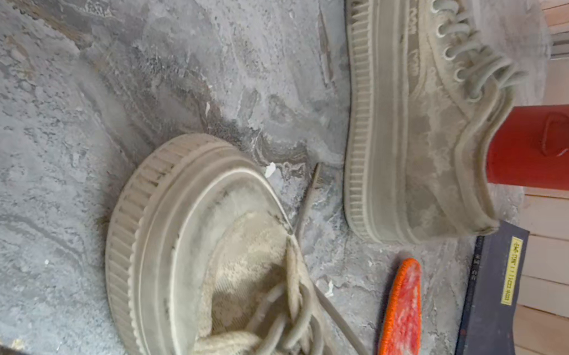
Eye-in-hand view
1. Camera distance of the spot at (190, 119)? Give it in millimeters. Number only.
192
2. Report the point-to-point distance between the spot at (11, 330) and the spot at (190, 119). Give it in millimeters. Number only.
123
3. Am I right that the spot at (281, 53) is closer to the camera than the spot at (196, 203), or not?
Nope
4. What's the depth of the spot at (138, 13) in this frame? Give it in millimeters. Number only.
163
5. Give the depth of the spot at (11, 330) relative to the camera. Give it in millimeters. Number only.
132
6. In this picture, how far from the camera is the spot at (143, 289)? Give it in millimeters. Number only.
141
